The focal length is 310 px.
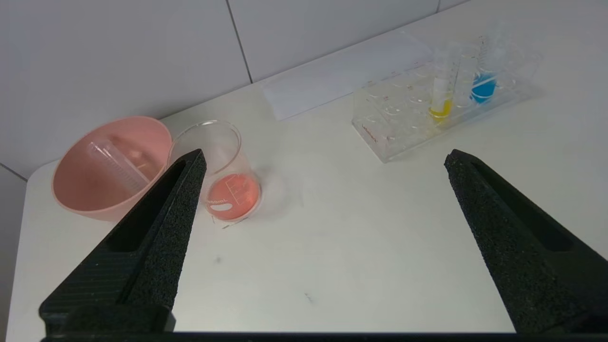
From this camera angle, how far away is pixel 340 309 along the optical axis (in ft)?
1.049

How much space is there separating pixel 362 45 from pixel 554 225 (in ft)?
1.796

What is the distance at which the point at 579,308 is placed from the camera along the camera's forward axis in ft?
0.203

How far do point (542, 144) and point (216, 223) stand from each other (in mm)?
442

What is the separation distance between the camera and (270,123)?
0.485 meters

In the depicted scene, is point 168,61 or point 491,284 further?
point 168,61

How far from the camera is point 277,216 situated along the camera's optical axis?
1.278ft

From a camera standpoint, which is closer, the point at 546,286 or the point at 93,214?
the point at 546,286

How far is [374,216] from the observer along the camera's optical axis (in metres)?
0.374

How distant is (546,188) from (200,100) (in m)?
0.520

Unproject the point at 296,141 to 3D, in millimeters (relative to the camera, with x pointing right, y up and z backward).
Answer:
(-7, 40, -456)

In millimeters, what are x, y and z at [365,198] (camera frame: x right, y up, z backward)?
(82, -38, -389)

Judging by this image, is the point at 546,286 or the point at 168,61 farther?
the point at 168,61

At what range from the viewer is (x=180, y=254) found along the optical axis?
95 millimetres

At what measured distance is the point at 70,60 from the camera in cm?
40.0

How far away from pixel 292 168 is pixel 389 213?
142mm

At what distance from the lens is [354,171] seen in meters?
0.414

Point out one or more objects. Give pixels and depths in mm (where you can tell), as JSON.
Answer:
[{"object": "pink bowl", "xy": [75, 189], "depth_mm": 387}, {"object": "empty clear tube", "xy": [116, 161]}]
